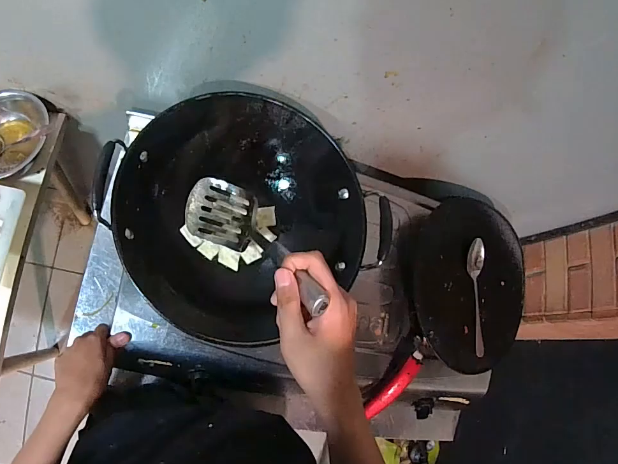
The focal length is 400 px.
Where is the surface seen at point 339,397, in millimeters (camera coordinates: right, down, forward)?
(33, 142, 326)

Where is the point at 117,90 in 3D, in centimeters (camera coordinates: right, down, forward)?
(-29.8, -24.2, 56.2)

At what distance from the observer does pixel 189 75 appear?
1.727 ft

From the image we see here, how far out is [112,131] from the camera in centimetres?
68.5

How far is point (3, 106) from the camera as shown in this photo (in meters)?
0.53

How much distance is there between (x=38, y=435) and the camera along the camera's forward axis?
1.022 feet

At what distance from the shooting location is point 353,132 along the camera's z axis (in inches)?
24.52

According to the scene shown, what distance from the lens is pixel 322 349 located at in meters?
0.32

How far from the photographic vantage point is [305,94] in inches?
21.64

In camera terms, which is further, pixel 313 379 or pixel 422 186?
pixel 422 186

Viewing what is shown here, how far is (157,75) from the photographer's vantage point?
53.0cm

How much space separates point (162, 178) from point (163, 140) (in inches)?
1.86

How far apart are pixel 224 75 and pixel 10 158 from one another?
1.413 ft

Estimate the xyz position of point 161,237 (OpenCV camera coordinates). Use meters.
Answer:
(-0.178, 0.006, 0.452)

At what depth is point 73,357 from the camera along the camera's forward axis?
39.6 centimetres

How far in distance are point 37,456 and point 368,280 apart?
1.700 ft

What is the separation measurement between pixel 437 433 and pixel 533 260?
46.3 centimetres

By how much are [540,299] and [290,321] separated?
0.79 metres

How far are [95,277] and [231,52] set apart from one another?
1.360 feet
